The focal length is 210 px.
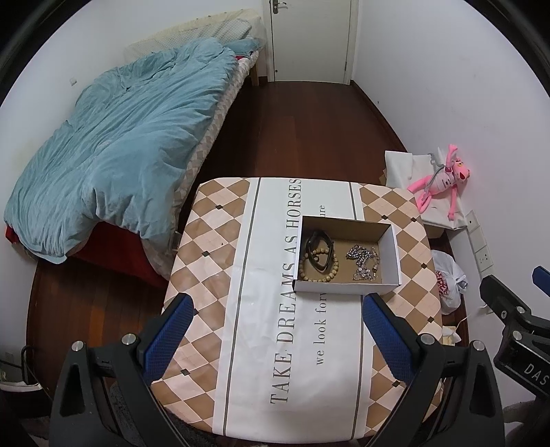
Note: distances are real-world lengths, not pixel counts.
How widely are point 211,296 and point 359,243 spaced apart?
0.31 metres

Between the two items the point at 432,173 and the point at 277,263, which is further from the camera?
the point at 432,173

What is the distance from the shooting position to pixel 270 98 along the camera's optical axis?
5.451ft

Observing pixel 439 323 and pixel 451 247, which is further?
pixel 451 247

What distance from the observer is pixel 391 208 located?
0.46 m

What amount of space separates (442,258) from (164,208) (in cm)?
101.4

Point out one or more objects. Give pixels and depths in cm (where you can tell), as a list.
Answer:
- shallow white cardboard box (391, 248): 34.3 cm
- door (309, 38)
- blue duvet (113, 151): 36.6 cm
- checkered cloth (206, 241): 42.8 cm
- wooden bead bracelet (318, 276)
- silver chain (364, 261)

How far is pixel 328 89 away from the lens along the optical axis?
1781mm

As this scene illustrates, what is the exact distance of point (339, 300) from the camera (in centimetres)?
35.7

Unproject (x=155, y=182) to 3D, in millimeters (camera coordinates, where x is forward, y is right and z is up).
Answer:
(398, -264, 113)

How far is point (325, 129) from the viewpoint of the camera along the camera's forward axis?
136.2 cm

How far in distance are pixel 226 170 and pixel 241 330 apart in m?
1.02

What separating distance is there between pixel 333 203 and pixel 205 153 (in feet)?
1.48

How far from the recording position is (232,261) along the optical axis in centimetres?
40.4

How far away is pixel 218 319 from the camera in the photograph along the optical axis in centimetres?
34.7

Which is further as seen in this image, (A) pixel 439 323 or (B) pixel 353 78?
(B) pixel 353 78

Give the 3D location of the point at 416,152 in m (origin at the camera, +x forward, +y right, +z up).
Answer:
(1.014, 0.856, 0.493)

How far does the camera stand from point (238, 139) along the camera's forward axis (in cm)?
132.1
